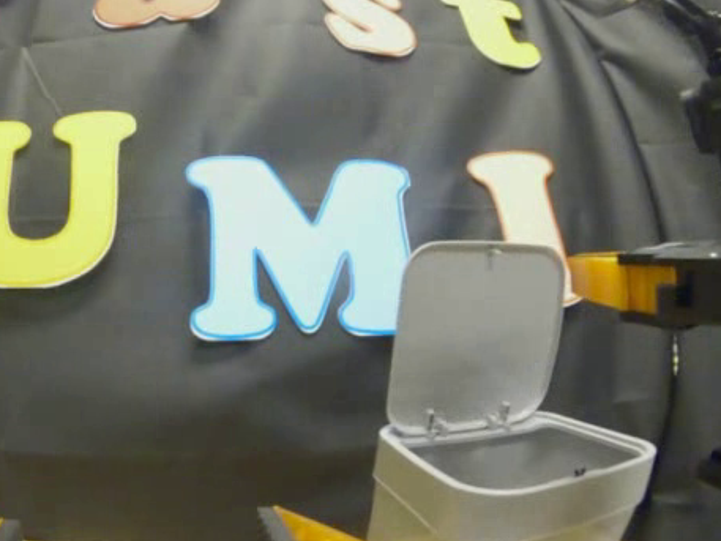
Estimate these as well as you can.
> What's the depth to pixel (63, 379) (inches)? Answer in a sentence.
The distance from the camera to pixel (63, 379) is 25.5 inches.
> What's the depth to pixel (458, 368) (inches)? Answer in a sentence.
The distance from the camera to pixel (458, 368) is 21.5 inches.
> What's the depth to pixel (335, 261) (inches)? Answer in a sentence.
The distance from the camera to pixel (335, 261) is 31.9 inches.
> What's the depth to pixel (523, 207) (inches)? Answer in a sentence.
The distance from the camera to pixel (523, 207) is 36.2 inches.
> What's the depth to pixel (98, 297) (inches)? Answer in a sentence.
The distance from the camera to pixel (98, 297) is 27.5 inches.
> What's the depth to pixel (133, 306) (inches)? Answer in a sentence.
The distance from the camera to pixel (133, 306) is 27.9 inches.
